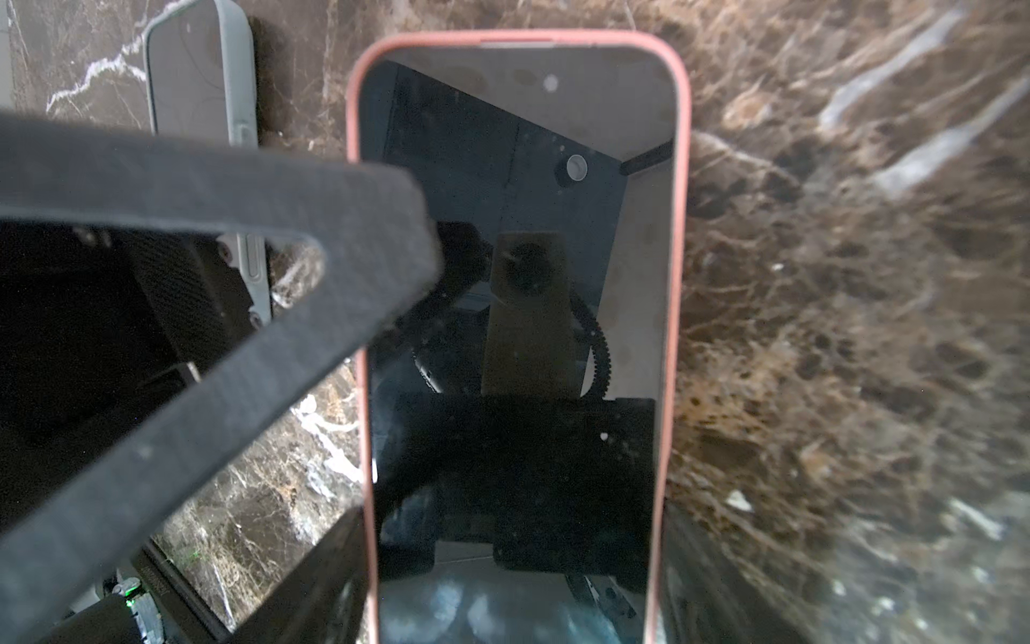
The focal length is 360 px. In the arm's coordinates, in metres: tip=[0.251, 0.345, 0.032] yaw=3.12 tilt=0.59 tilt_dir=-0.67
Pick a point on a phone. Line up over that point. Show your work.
Phone: at (198, 45)
Where the gripper would land: (515, 525)
Gap right in the image: about -0.154 m
Gap up in the image: about 0.150 m
Image right, in the arm's axes = (cos(yaw), sin(yaw)) = (cos(3.12), sin(3.12)) = (-1.000, 0.022)
Image up, in the arm's axes = (-sin(yaw), cos(yaw)) = (-0.022, -1.000)
Move = gap right * image right + gap up * image up = -0.154 * (-1.000, 0.022) + 0.150 * (-0.022, -1.000) = (0.151, -0.153) m
New position = tip + move = (0.251, 0.345) + (0.151, -0.153) = (0.402, 0.192) m
Length of the move = sqrt(0.151^2 + (-0.153)^2) = 0.215 m
Lined up already (within 0.02 m)? 0.215 >= 0.02, so no
